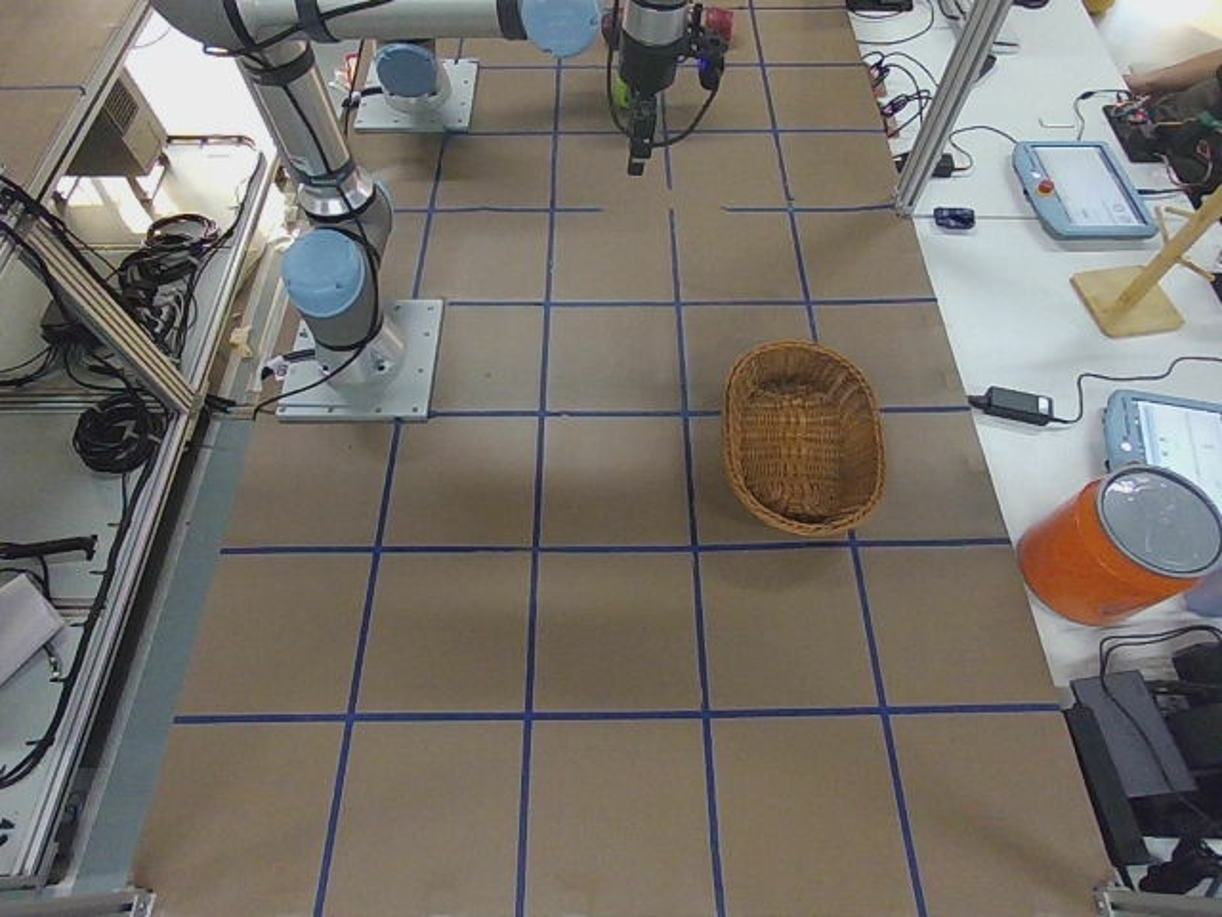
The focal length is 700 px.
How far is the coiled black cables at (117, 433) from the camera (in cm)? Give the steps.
Physical span: about 22.3 cm
Opposite edges: (75, 433), (159, 433)
Apparent span = 159 - 75 = 84 px
Depth = focal length * physical span / apparent span = 700 * 22.3 / 84 = 185.8 cm
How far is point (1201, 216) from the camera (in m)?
1.193
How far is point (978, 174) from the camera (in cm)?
158.0
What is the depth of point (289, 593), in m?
1.031
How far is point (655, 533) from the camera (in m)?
1.076
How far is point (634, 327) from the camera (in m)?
1.274
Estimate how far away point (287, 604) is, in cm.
102.5
